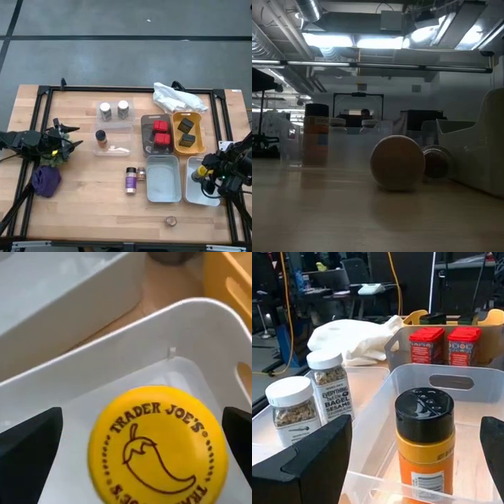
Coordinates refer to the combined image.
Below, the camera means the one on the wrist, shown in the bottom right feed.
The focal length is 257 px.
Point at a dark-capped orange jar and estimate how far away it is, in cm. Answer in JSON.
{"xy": [424, 446], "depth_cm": 18.8}
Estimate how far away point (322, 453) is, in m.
0.073
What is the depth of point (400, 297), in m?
2.729
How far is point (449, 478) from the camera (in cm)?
21.2
